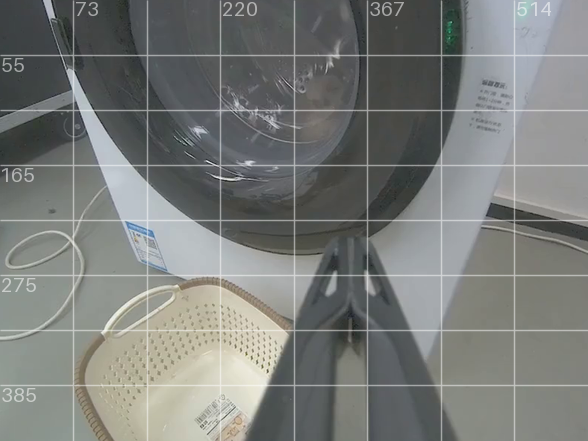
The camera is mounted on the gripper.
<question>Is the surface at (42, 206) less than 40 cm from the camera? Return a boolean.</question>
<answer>false</answer>
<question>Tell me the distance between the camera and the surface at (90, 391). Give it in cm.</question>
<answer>47.5 cm</answer>
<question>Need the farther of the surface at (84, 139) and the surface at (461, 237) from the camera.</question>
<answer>the surface at (84, 139)</answer>
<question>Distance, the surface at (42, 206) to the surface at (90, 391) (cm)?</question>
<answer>74.9 cm</answer>
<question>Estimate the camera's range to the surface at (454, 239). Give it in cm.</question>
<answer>41.3 cm</answer>
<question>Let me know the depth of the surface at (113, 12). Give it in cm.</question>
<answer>46.2 cm</answer>
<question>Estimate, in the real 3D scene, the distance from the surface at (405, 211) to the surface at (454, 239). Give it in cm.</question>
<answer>6.7 cm</answer>
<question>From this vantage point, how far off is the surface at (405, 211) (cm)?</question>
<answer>42.5 cm</answer>
